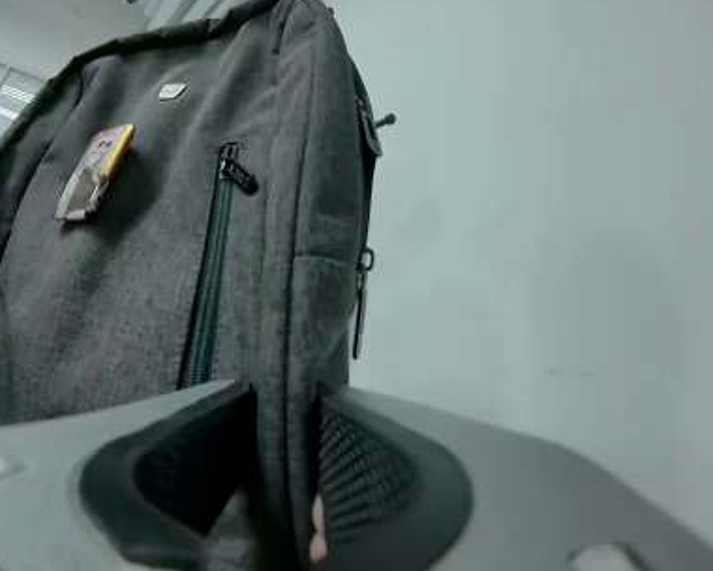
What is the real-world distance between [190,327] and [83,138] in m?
0.168

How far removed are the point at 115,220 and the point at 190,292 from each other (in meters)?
0.066

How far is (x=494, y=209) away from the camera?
21.45 inches

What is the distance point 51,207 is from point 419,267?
59.9 cm

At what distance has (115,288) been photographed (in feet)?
0.355

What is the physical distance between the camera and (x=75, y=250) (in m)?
0.106

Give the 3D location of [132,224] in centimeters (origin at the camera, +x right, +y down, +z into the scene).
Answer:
(-11.7, -3.0, 11.6)

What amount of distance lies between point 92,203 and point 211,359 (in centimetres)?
11.2

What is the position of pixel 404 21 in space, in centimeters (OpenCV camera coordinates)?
(21.0, -83.7, 71.2)

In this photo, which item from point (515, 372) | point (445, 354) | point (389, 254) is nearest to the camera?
point (515, 372)

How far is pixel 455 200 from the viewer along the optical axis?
23.27 inches

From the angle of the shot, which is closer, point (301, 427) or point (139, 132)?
point (301, 427)

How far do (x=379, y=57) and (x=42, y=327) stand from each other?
1034 millimetres

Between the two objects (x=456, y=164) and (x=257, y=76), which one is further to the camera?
(x=456, y=164)

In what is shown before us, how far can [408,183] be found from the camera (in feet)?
2.148

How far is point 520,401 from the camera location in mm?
473

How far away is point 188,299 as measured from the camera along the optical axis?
0.366ft

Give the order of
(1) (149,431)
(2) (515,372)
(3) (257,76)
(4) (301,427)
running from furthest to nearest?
(2) (515,372), (3) (257,76), (4) (301,427), (1) (149,431)

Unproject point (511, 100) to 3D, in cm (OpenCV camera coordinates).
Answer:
(36.2, -38.3, 53.5)

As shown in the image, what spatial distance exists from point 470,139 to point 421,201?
0.580 feet

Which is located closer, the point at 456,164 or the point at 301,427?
the point at 301,427

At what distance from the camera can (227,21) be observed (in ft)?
0.505

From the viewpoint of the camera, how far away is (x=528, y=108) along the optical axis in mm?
515
